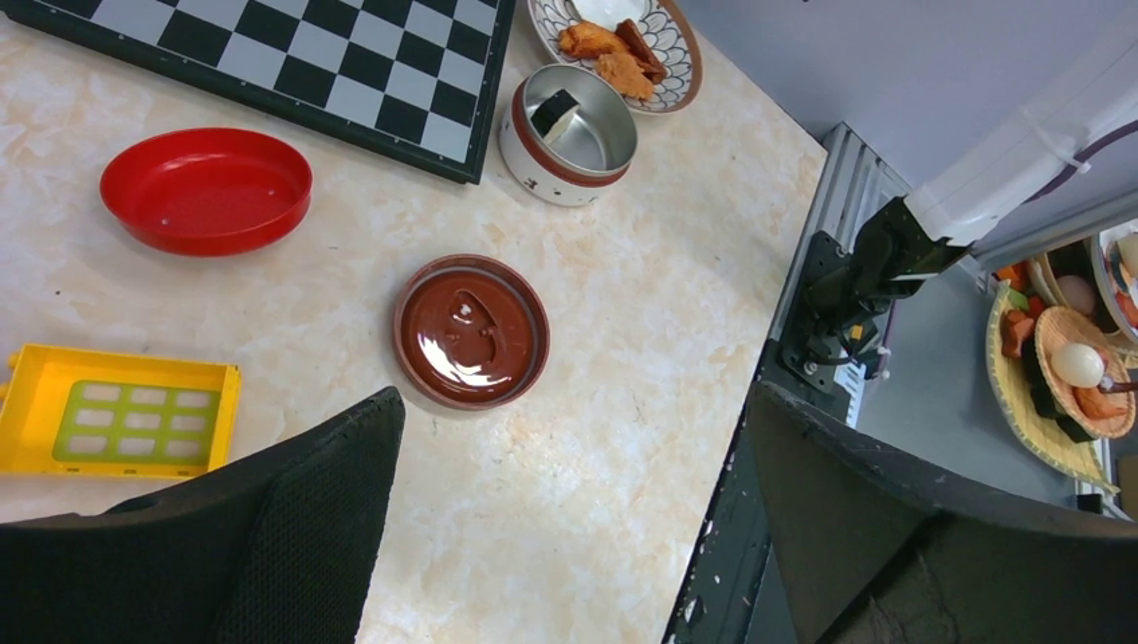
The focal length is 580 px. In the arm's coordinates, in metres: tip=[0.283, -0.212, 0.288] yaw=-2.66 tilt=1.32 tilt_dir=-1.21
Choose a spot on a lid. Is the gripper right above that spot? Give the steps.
Lid: pixel (471, 328)
Going straight down, the gripper lands at: (403, 507)
Offset right in the image: about 0.033 m
Offset up in the image: about 0.130 m
Image right, in the arm's axes = (cos(yaw), sin(yaw)) = (cos(-2.66), sin(-2.66)) = (-0.886, -0.463)
Image up, in the arm's axes = (-sin(yaw), cos(yaw)) = (0.463, -0.886)
Move = offset right * image right + offset up * image up = 0.033 * (-0.886, -0.463) + 0.130 * (0.463, -0.886) = (0.031, -0.130) m
Goal = tip + move = (0.283, -0.212) + (0.031, -0.130) = (0.314, -0.342) m
Distance to move = sqrt(0.031^2 + (-0.130)^2) = 0.134 m
Lined up (within 0.02 m)? 0.134 >= 0.02, so no
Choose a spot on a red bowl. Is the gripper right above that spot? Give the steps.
Red bowl: pixel (203, 188)
Going straight down, the gripper lands at: (403, 507)
Offset right in the image: about -0.155 m
Offset up in the image: about 0.189 m
Image right, in the arm's axes = (cos(yaw), sin(yaw)) = (cos(-2.66), sin(-2.66)) = (-0.886, -0.463)
Image up, in the arm's axes = (-sin(yaw), cos(yaw)) = (0.463, -0.886)
Move = offset right * image right + offset up * image up = -0.155 * (-0.886, -0.463) + 0.189 * (0.463, -0.886) = (0.225, -0.096) m
Goal = tip + move = (0.283, -0.212) + (0.225, -0.096) = (0.508, -0.308) m
Distance to move = sqrt(0.225^2 + (-0.096)^2) = 0.245 m
Lined up (within 0.02 m)? 0.245 >= 0.02, so no
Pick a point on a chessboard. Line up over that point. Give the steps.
Chessboard: pixel (377, 70)
Going straight down, the gripper lands at: (403, 507)
Offset right in the image: about -0.066 m
Offset up in the image: about 0.322 m
Image right, in the arm's axes = (cos(yaw), sin(yaw)) = (cos(-2.66), sin(-2.66)) = (-0.886, -0.463)
Image up, in the arm's axes = (-sin(yaw), cos(yaw)) = (0.463, -0.886)
Move = offset right * image right + offset up * image up = -0.066 * (-0.886, -0.463) + 0.322 * (0.463, -0.886) = (0.208, -0.255) m
Goal = tip + move = (0.283, -0.212) + (0.208, -0.255) = (0.491, -0.467) m
Distance to move = sqrt(0.208^2 + (-0.255)^2) = 0.329 m
Lined up before moving (within 0.02 m)? 0.329 >= 0.02, so no
